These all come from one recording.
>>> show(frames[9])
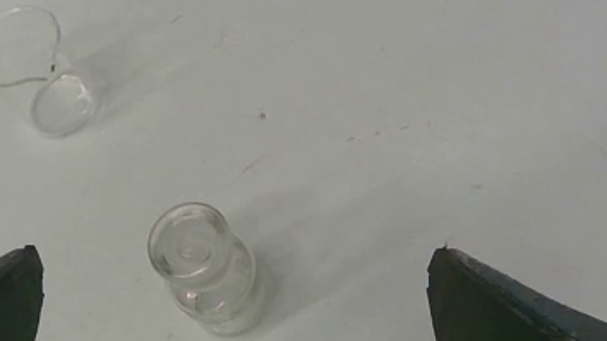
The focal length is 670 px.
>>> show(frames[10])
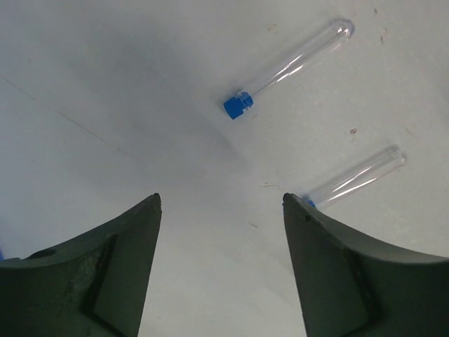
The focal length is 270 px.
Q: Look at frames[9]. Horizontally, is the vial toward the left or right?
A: Left.
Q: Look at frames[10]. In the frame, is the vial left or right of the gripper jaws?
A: Right.
